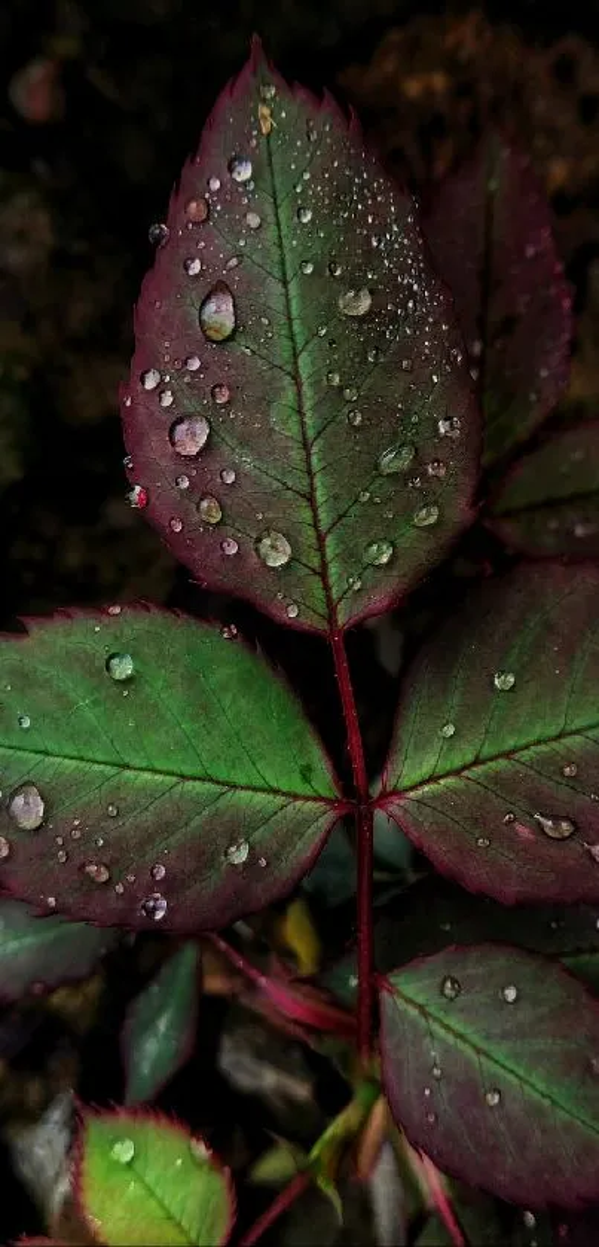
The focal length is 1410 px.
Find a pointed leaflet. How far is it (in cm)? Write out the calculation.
Position in the image: (296, 367)
Endpoints: (256, 51), (323, 630)
Span in the image = sqrt((323 - 256)**2 + (630 - 51)**2) = 583 px
True span ~ 4.3 cm
Distance from the camera = focal length * true span / span in the image = 1410 * 4.3 / 583 = 10.4 cm
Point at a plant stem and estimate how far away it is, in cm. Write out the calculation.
Position in the image: (363, 844)
Endpoints: (342, 633), (366, 1067)
Span in the image = sqrt((366 - 342)**2 + (1067 - 633)**2) = 435 px
True span ~ 3.5 cm
Distance from the camera = focal length * true span / span in the image = 1410 * 3.5 / 435 = 11.3 cm
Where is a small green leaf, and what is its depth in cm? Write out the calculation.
Position in the image: (161, 1026)
Endpoints: (136, 1103), (190, 941)
Span in the image = sqrt((190 - 136)**2 + (1103 - 941)**2) = 171 px
True span ~ 1.7 cm
Distance from the camera = focal length * true span / span in the image = 1410 * 1.7 / 171 = 14.0 cm
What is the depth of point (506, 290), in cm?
13.7
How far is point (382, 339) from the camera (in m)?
0.105
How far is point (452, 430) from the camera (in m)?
0.106
